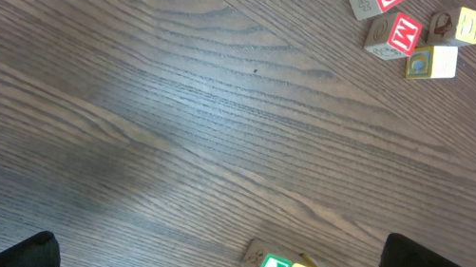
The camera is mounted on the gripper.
If the goal is to get the pale block @ (392, 36) nearer the photo's vertical midline, should I tap its right or left side?
right
Drag the whitish block @ (456, 23) horizontally toward the nearest side edge of the frame. Which of its sides is at the back, right or left?
left
